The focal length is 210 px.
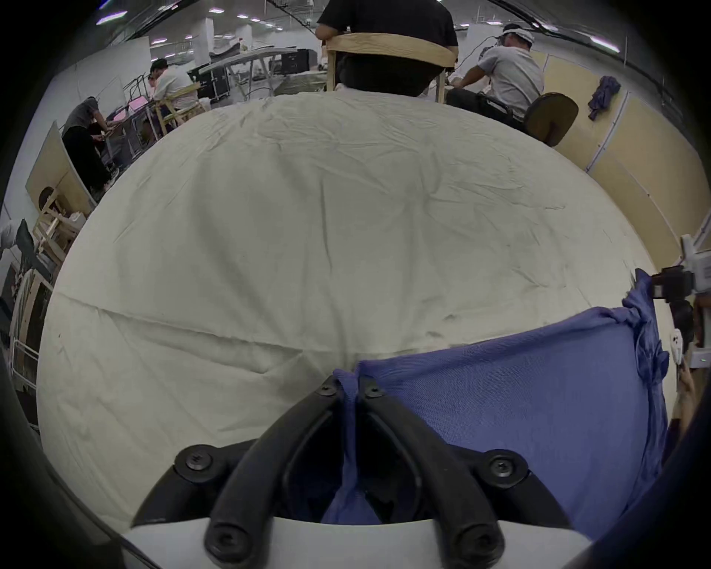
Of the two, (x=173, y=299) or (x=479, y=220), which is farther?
(x=479, y=220)

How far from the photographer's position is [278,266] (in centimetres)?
12.9

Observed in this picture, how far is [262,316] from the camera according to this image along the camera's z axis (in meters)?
0.112

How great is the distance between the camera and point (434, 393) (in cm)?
10.7

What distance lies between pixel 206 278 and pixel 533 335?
23.8 centimetres

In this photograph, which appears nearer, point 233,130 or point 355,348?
point 355,348

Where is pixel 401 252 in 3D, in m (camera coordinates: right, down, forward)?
(0.031, -0.022, 0.139)

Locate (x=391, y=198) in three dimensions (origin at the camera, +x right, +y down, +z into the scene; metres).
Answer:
(0.030, -0.074, 0.168)

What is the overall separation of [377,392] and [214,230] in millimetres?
165

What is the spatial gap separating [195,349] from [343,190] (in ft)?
0.539

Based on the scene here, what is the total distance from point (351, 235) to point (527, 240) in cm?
17.2

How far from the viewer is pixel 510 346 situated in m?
0.119

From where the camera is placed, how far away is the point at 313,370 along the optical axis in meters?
0.099

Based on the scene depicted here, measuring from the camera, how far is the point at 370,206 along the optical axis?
0.529 ft

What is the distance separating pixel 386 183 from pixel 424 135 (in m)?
0.182

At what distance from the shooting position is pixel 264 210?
6.09 inches

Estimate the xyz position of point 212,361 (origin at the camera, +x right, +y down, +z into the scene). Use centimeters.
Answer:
(-8.1, 4.3, 9.6)

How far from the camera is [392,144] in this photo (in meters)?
0.230

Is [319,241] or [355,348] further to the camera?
[319,241]

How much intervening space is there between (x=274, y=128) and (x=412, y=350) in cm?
36.0

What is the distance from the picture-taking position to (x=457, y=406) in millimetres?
104

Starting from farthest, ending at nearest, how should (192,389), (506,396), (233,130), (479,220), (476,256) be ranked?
(233,130) > (479,220) > (476,256) > (506,396) > (192,389)

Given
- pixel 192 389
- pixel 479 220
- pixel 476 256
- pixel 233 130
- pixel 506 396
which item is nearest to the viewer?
pixel 192 389
